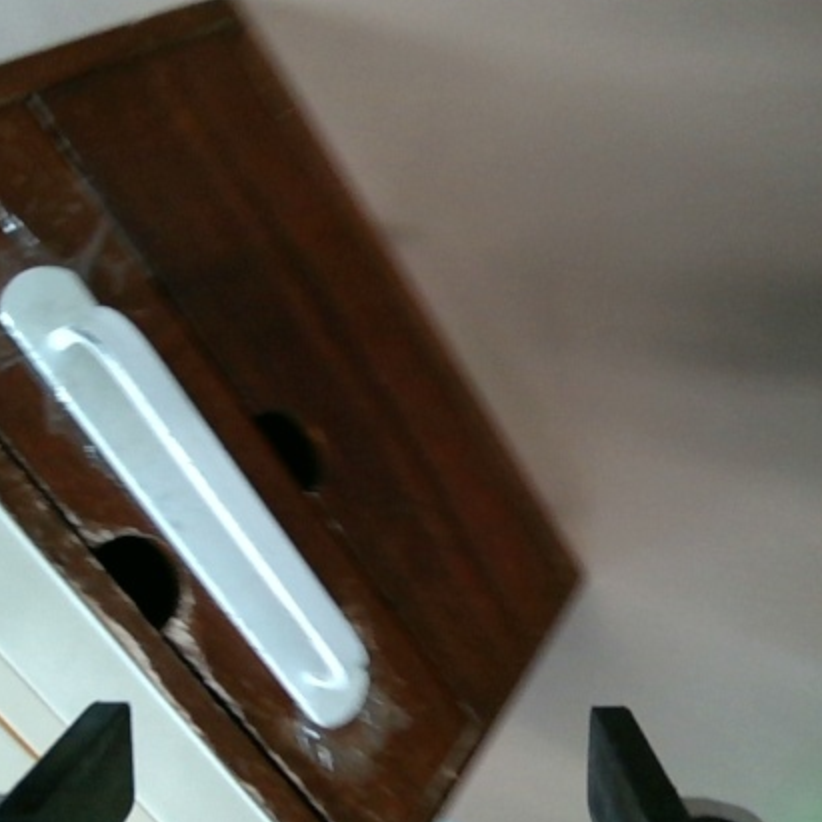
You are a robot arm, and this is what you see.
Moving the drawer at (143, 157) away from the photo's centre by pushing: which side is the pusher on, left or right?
right
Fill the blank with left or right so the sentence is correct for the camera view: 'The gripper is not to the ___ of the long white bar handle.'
left
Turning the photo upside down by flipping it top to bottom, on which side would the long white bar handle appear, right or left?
left
